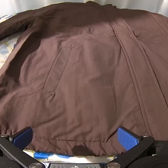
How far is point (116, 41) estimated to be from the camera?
0.440 meters

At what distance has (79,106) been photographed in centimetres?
26.9

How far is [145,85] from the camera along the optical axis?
1.044 feet

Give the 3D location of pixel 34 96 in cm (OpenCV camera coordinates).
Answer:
(-10.8, 2.6, 27.6)

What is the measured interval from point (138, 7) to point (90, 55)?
545 millimetres

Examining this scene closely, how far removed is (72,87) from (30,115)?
0.115m

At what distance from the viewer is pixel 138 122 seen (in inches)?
10.04

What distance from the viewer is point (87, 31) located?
0.473 metres

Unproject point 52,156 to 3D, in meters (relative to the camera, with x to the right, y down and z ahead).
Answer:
(-0.052, 0.122, 0.196)

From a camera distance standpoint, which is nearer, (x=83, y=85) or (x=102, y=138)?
(x=102, y=138)

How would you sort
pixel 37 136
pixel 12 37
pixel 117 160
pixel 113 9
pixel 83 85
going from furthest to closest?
1. pixel 113 9
2. pixel 12 37
3. pixel 83 85
4. pixel 37 136
5. pixel 117 160

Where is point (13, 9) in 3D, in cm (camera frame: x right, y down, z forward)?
(-40.1, -45.1, 61.2)

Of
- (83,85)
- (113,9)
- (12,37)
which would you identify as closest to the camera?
(83,85)

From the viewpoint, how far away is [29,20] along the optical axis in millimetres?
452

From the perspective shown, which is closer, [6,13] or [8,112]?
[8,112]

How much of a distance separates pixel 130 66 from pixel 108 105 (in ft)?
0.487

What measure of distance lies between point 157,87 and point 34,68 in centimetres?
33.2

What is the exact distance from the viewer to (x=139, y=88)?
311mm

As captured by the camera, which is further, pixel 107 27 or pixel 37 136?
pixel 107 27

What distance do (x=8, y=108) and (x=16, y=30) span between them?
35.8cm

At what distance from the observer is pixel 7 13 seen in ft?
2.040

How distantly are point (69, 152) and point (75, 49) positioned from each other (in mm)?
294

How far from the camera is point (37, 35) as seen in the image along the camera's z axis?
1.404 ft
